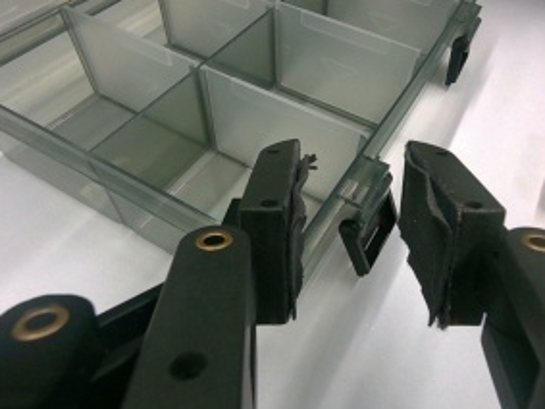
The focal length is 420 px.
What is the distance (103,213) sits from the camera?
0.522ft

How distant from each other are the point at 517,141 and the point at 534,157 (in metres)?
0.011

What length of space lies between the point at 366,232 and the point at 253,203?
6.2 cm

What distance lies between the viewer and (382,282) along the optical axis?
0.462 ft

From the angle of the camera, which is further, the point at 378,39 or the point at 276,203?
the point at 378,39

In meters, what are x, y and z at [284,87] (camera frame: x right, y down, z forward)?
(0.006, -0.055, 0.196)

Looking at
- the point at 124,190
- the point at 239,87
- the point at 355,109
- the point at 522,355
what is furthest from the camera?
the point at 355,109

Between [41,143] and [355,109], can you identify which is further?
[355,109]

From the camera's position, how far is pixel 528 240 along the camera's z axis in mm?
69

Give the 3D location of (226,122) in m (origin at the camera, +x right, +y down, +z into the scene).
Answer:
(-0.016, -0.030, 0.157)

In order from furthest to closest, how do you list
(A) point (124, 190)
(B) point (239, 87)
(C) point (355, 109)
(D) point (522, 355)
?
(C) point (355, 109) > (B) point (239, 87) > (A) point (124, 190) > (D) point (522, 355)

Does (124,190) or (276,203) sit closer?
(276,203)

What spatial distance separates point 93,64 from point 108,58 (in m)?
0.012

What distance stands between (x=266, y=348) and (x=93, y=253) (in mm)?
68

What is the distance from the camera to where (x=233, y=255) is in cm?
7.0

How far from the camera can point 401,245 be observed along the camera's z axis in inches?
5.87

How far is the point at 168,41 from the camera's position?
0.216m

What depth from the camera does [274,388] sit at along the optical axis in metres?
0.122

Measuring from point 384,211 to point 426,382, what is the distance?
5.4 centimetres

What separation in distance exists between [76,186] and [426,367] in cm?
13.0

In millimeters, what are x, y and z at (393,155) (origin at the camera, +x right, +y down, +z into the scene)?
(53, -21, 177)

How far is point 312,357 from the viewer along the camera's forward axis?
0.415 feet

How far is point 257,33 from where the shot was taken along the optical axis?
16.6cm
